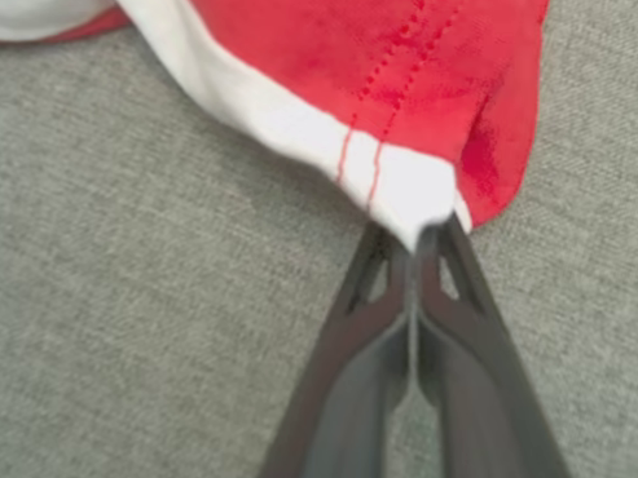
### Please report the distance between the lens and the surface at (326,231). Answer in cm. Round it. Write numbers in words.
Twelve centimetres.

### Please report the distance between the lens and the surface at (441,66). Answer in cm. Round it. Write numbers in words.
Ten centimetres.

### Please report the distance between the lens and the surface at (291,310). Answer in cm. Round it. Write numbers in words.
Eleven centimetres.

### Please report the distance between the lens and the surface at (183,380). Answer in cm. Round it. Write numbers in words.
Eleven centimetres.

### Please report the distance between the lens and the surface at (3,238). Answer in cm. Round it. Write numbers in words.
Twelve centimetres.

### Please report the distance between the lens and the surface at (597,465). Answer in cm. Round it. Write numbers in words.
Eleven centimetres.

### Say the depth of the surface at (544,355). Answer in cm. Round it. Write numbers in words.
Eleven centimetres.

